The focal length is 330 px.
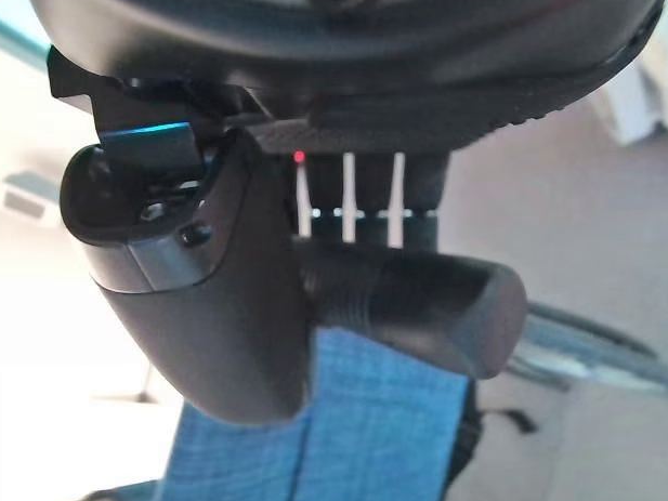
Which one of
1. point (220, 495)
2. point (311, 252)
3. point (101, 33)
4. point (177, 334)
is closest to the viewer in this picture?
point (101, 33)

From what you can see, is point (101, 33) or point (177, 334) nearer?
point (101, 33)

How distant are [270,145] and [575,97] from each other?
6.9 centimetres

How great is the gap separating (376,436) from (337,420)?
4.4 centimetres

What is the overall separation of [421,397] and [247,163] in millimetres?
263

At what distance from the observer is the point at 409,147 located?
3.48 inches

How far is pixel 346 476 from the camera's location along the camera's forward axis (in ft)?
0.678

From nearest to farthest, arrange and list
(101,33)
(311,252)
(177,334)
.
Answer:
(101,33)
(177,334)
(311,252)

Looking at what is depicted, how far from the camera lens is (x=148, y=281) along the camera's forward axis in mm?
61

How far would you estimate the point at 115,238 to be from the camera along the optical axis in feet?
0.187

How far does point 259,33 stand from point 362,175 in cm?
8.4

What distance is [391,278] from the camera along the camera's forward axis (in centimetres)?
10.1

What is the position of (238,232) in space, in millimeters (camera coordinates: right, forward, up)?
(-20, 67, 4)

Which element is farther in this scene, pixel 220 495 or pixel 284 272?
pixel 220 495

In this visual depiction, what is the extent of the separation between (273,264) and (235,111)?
3.3cm

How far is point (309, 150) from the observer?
0.100 m

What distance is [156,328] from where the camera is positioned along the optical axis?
69mm

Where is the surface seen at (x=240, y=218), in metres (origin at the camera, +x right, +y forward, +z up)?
(-0.019, 0.068, 0.007)

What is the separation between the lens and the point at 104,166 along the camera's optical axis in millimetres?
64

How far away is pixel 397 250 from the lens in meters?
0.109

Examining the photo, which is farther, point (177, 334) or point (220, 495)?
point (220, 495)

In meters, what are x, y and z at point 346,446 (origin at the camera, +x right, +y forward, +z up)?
(0.008, 0.207, -0.127)

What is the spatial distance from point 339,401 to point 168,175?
0.184 meters
